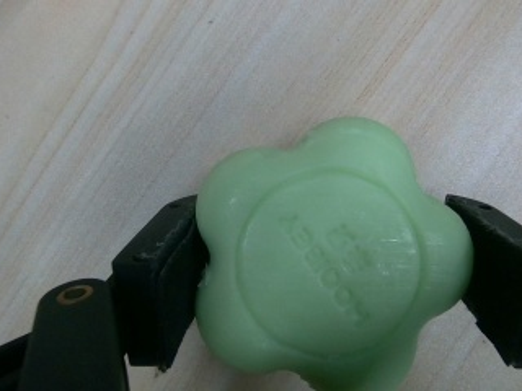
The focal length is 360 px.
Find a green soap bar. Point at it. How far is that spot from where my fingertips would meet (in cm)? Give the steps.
Where the fingertips would meet: at (323, 219), depth ~ 11.4 cm
Green soap bar: at (340, 250), depth ~ 7.0 cm
Ahead = object depth - fingertip depth = 7.0 - 11.4 = -4.4 cm
Right of the fingertips ~ 0.0 cm
Down from the fingertips ~ 0.3 cm
Straight-line distance = sqrt(ahead**2 + right**2 + down**2) = sqrt((-4.4)**2 + 0.0**2 + 0.3**2) = 4.4 cm
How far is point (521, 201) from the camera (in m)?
0.109
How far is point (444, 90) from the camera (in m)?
0.110
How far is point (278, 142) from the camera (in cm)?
11.0
